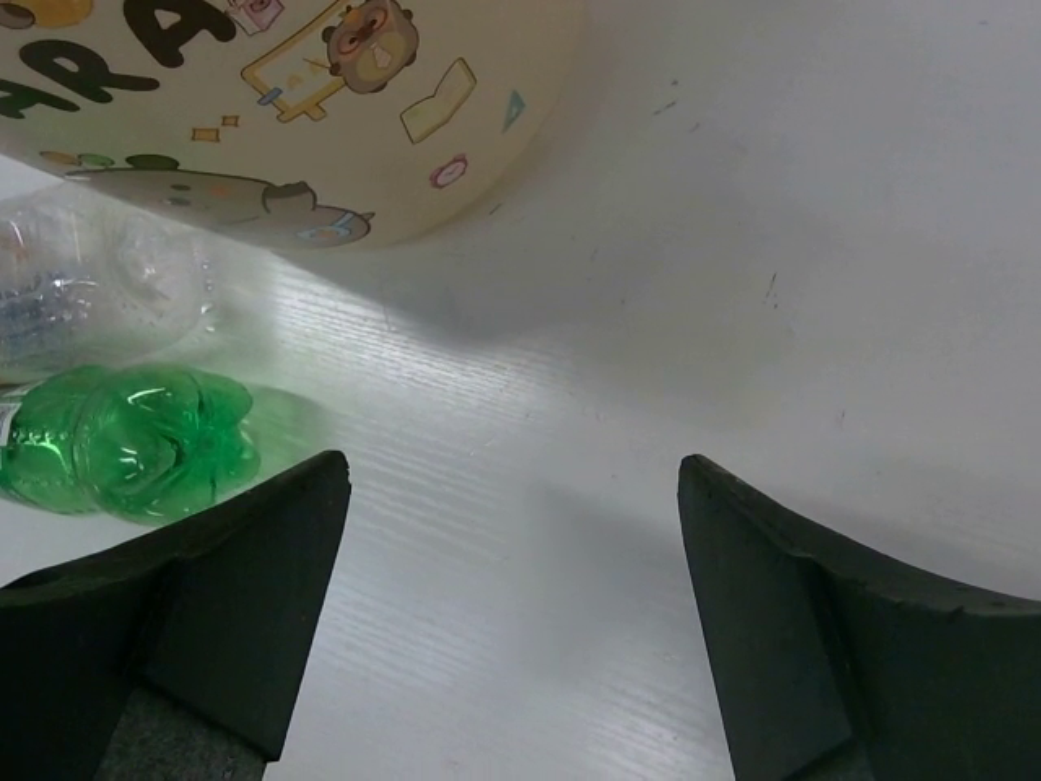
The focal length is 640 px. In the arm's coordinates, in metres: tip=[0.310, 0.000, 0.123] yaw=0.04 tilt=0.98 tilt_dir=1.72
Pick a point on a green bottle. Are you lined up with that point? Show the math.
Green bottle: pixel (142, 443)
Where the gripper would land if lowered vertically: (566, 460)
Offset right in the picture ~ -0.142 m
Offset up in the picture ~ 0.007 m
Picture right, in the arm's axes = (cos(yaw), sin(yaw)) = (cos(0.04), sin(0.04)) = (0.999, 0.040)
Picture up, in the arm's axes = (-sin(yaw), cos(yaw)) = (-0.040, 0.999)
Move = offset right * picture right + offset up * picture up = -0.142 * (0.999, 0.040) + 0.007 * (-0.040, 0.999) = (-0.142, 0.001) m
Goal = tip + move = (0.310, 0.000) + (-0.142, 0.001) = (0.168, 0.001) m
Length of the move = sqrt((-0.142)**2 + 0.001**2) = 0.142 m
Lined up (within 0.02 m)? 0.142 >= 0.02, so no
